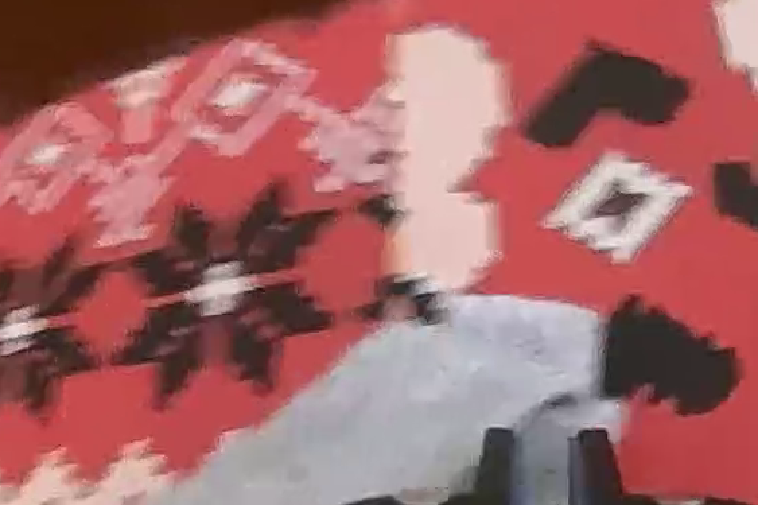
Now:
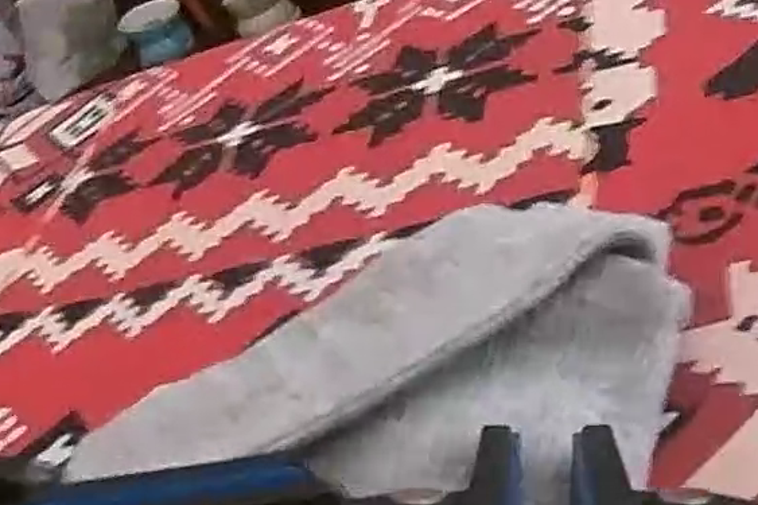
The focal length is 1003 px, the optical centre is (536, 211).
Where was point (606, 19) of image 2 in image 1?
[420, 207]
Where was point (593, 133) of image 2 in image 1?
hidden
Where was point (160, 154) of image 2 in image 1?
out of view
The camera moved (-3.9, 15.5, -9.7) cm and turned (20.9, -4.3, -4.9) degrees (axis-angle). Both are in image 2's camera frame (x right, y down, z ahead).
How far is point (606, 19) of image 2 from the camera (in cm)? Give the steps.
In image 1: (420, 207)
Lens distortion: small
With the camera's turn undone = (420, 207) rotated by (-20.9, 4.3, 4.9) degrees = (476, 580)
Parallax in y = 580 - 19 = 561 px
Pixels from centre = 580 - 211 = 369 px
Depth = (focal length * move down - pixels from centre * move ahead) / parallax = (1003 * 15.5 - 369 * (-9.7)) / 561 = (15546.5 - (-3579.3)) / 561 = 19125.8 / 561 = 34.1 cm
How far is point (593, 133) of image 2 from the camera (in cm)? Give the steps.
In image 1: hidden, so can't triangulate
Depth by eye: about 28.9 cm
